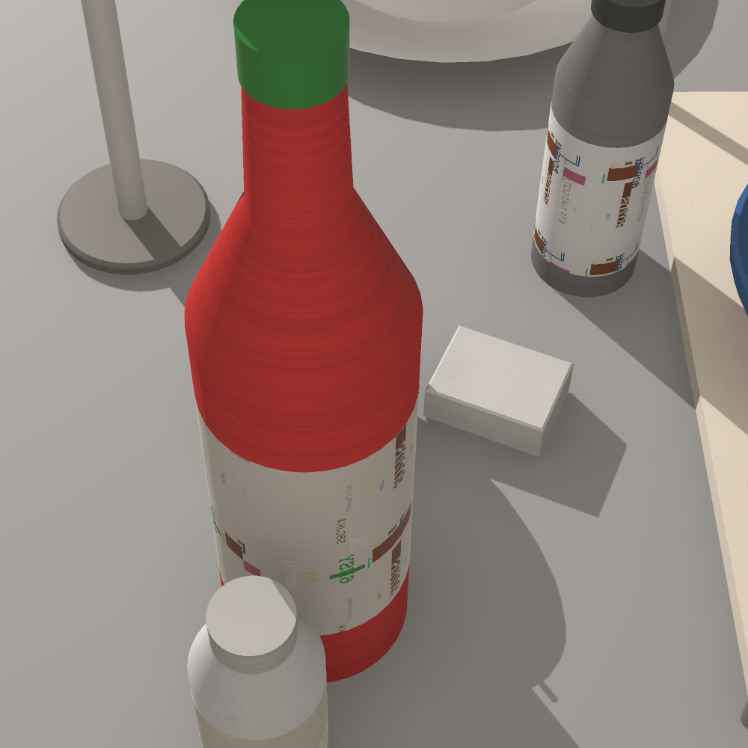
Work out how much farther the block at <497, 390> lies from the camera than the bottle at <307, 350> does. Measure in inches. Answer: 8.7
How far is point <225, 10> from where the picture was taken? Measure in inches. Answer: 33.8
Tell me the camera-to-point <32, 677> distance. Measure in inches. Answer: 23.6
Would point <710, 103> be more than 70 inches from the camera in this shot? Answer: No.
